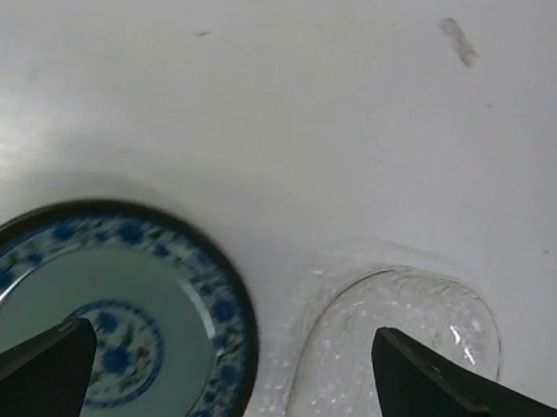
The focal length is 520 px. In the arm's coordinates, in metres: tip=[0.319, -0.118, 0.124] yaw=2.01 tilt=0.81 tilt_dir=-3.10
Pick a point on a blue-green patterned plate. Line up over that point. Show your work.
Blue-green patterned plate: pixel (165, 300)
Spot straight below the gripper: (156, 277)
Error right in the picture ≈ 0.004 m
Error up in the picture ≈ -0.012 m
Picture right, in the arm's axes = (cos(yaw), sin(yaw)) = (cos(2.01), sin(2.01)) = (-0.425, 0.905)
Picture up, in the arm's axes = (-sin(yaw), cos(yaw)) = (-0.905, -0.425)
Move = error right × picture right + error up × picture up = 0.004 × (-0.425, 0.905) + (-0.012) × (-0.905, -0.425) = (0.009, 0.009) m
Target = tip + move = (0.319, -0.118) + (0.009, 0.009) = (0.328, -0.109) m
Length of the move = √(0.009² + 0.009²) = 0.013 m
Lined up already (within 0.02 m)? 0.013 < 0.02, so yes
